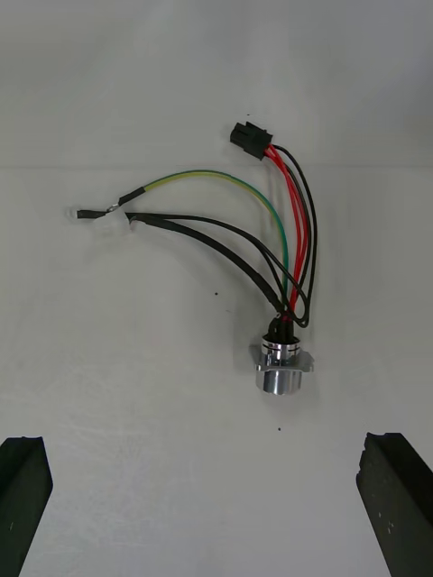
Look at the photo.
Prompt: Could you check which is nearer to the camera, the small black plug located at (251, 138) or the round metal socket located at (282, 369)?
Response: the round metal socket

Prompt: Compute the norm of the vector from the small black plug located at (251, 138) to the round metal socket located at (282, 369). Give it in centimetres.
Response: About 14.3 cm, straight-line.

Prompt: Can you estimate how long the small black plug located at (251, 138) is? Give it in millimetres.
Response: Roughly 25 mm at its longest.

